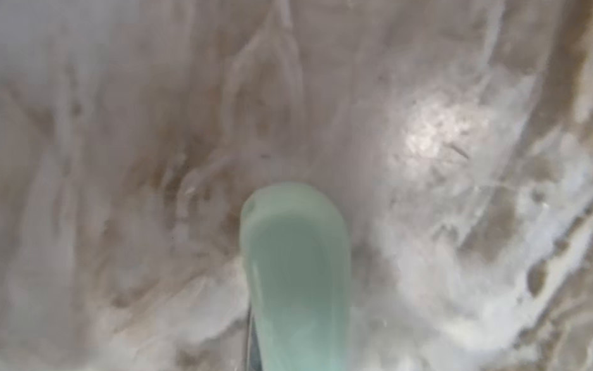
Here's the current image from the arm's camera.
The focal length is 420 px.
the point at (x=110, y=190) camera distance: 8.3 centimetres
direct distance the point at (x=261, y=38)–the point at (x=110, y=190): 4.1 centimetres
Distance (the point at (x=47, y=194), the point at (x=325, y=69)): 5.9 centimetres
